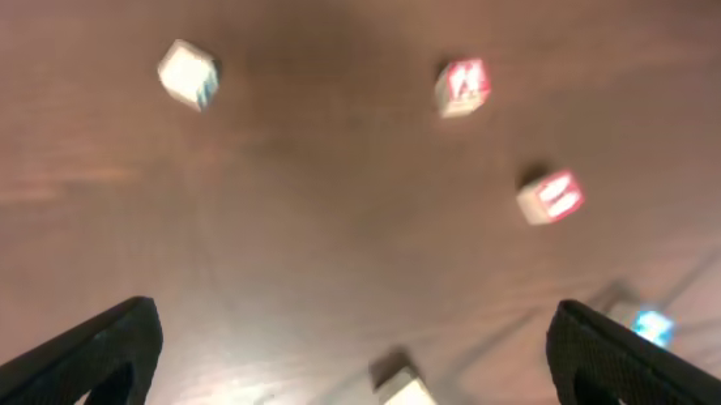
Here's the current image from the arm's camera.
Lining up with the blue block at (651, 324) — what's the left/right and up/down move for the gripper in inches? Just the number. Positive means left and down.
-9.3, 7.2
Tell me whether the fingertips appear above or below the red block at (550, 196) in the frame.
below
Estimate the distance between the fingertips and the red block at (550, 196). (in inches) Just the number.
11.3
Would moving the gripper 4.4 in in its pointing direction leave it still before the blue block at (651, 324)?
yes
